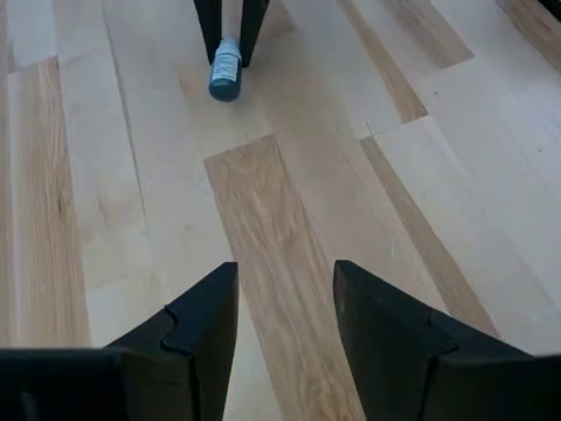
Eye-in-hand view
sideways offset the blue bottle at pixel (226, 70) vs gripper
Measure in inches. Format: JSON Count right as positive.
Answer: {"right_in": -1.1}
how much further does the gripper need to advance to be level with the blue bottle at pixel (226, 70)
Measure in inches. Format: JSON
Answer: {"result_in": 5.6}
